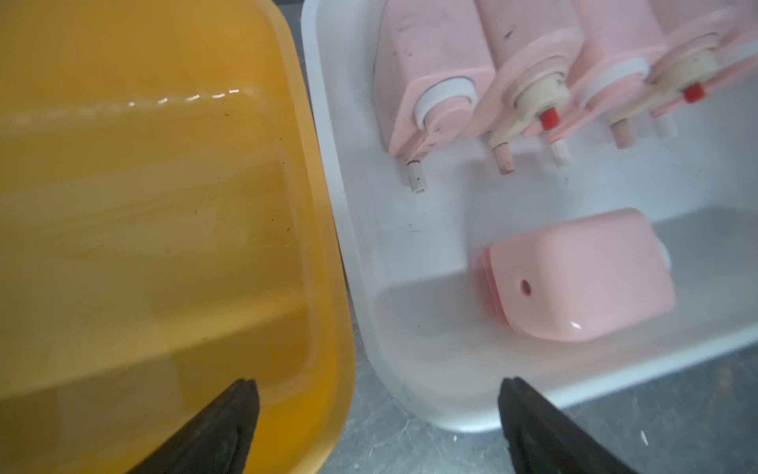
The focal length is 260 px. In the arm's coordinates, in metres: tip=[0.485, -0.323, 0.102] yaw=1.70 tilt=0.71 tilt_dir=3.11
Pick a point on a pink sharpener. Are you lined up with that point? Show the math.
Pink sharpener: at (577, 277)
Where the gripper would land if lowered vertically: (370, 375)
Gap right in the picture ≈ 0.096 m
Gap up in the picture ≈ 0.038 m
Picture right, in the arm's axes = (cos(yaw), sin(yaw)) = (cos(1.70), sin(1.70)) = (-0.129, 0.992)
Picture up, in the arm's axes = (-sin(yaw), cos(yaw)) = (-0.992, -0.129)
Move = gap right · picture right + gap up · picture up = 0.096 · (-0.129, 0.992) + 0.038 · (-0.992, -0.129) = (-0.050, 0.090) m
Target = tip + move = (0.485, -0.323) + (-0.050, 0.090) = (0.435, -0.233) m
Length of the move = √((-0.050)² + 0.090²) = 0.103 m
Lined up (within 0.02 m)? 0.103 ≥ 0.02, so no
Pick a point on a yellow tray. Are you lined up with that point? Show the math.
Yellow tray: at (172, 283)
Where the gripper would land if lowered vertically: (370, 375)
Gap right in the picture ≈ -0.125 m
Gap up in the picture ≈ 0.041 m
Picture right, in the arm's axes = (cos(yaw), sin(yaw)) = (cos(1.70), sin(1.70)) = (-0.129, 0.992)
Picture up, in the arm's axes = (-sin(yaw), cos(yaw)) = (-0.992, -0.129)
Move = gap right · picture right + gap up · picture up = -0.125 · (-0.129, 0.992) + 0.041 · (-0.992, -0.129) = (-0.025, -0.129) m
Target = tip + move = (0.485, -0.323) + (-0.025, -0.129) = (0.460, -0.452) m
Length of the move = √((-0.025)² + (-0.129)²) = 0.131 m
Lined up (within 0.02 m)? 0.131 ≥ 0.02, so no
